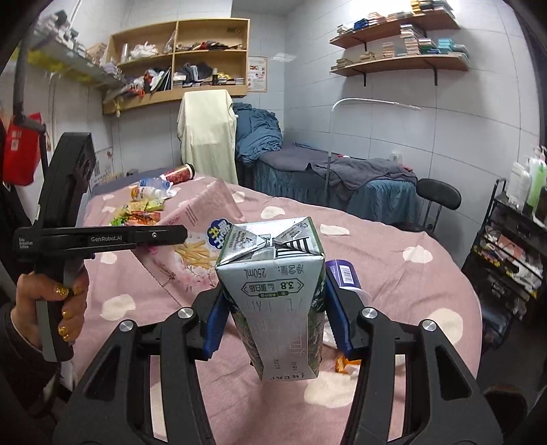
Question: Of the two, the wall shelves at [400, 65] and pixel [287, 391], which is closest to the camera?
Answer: pixel [287, 391]

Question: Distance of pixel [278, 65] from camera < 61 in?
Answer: no

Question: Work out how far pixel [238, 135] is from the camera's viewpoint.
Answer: 230 cm

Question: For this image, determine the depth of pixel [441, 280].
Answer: 27 cm

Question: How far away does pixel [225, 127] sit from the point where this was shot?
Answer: 153 cm

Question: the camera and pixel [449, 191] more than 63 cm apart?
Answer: yes

